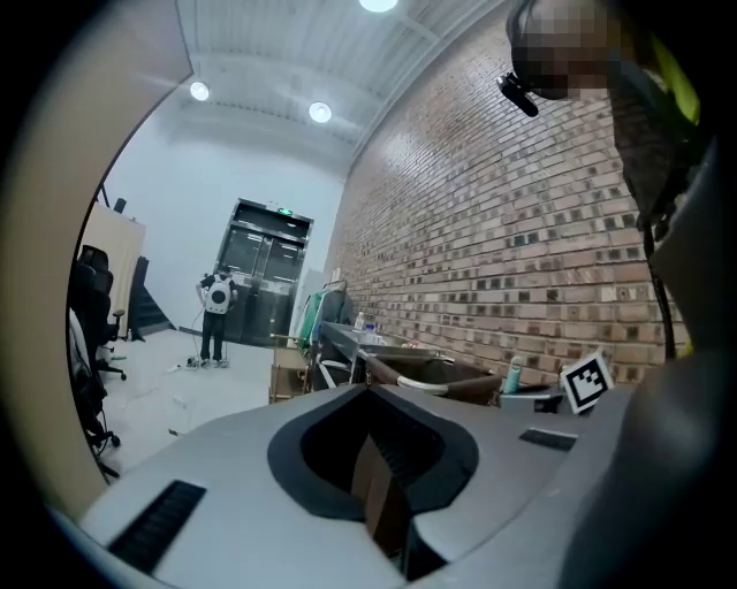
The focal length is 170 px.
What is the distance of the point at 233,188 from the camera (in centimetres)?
319.7

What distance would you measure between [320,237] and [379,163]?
2468mm

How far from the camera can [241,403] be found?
1461mm

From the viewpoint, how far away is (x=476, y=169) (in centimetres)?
83.0

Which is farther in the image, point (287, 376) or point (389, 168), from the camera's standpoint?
point (389, 168)

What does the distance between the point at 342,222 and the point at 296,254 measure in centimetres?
147.5

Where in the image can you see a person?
(215,312)

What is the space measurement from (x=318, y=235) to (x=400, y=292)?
3.654 m

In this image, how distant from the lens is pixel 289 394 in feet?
4.563

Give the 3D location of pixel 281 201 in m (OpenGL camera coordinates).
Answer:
(-2.228, 2.295, -3.779)

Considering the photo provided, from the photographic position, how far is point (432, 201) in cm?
115.7

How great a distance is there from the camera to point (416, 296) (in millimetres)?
1150

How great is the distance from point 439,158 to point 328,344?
173.7cm

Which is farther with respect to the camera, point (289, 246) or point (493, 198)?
point (289, 246)

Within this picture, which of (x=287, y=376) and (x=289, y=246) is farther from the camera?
(x=289, y=246)

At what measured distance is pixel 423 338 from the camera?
1014 millimetres

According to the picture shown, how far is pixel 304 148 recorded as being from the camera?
3.903 m

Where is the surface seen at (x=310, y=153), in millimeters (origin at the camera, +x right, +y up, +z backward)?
(-1706, 3967, -3992)
